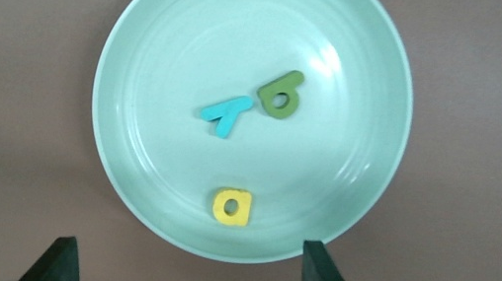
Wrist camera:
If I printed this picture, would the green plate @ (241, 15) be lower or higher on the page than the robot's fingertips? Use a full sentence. In the picture, the green plate @ (241, 15) appears higher than the robot's fingertips.
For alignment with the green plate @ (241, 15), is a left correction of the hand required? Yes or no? No
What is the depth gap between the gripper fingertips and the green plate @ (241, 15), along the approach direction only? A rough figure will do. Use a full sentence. Along the gripper's pointing direction, the green plate @ (241, 15) lies ahead of the fingertips by 9 cm.
